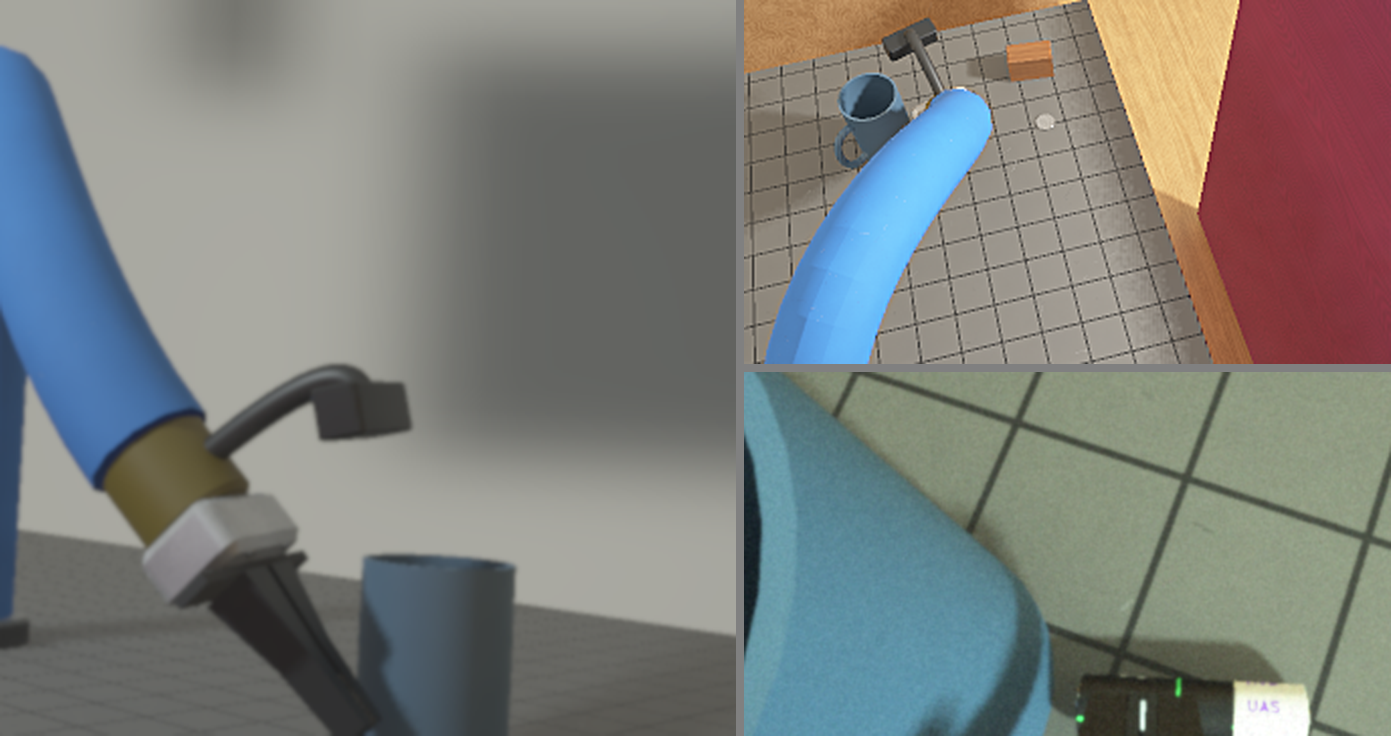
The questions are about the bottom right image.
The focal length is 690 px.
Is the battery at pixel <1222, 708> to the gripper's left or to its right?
right

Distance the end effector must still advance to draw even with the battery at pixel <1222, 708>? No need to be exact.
2 cm

